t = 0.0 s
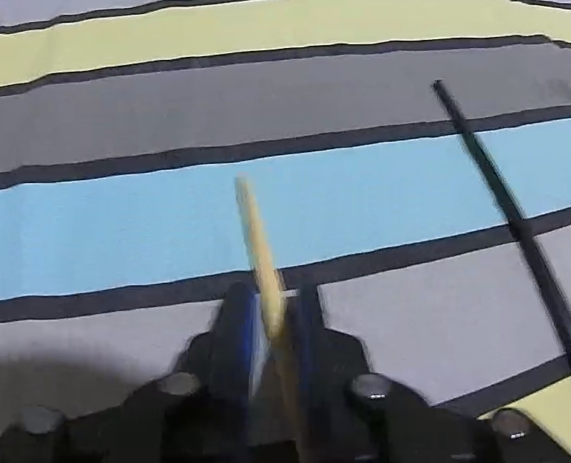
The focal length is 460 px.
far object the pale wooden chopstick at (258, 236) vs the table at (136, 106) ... The table
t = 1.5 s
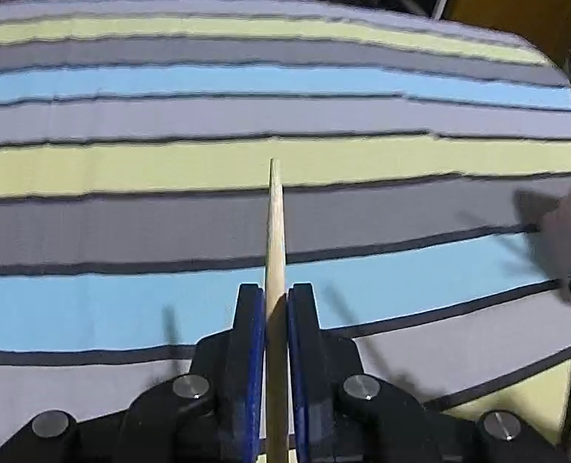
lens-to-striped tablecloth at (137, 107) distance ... 31.6 cm
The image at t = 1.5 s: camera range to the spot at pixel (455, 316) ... 25.0 cm
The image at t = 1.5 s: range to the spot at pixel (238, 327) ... 10.1 cm
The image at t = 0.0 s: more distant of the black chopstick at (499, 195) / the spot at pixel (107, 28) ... The spot at pixel (107, 28)
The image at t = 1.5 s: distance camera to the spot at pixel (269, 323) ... 11.4 cm
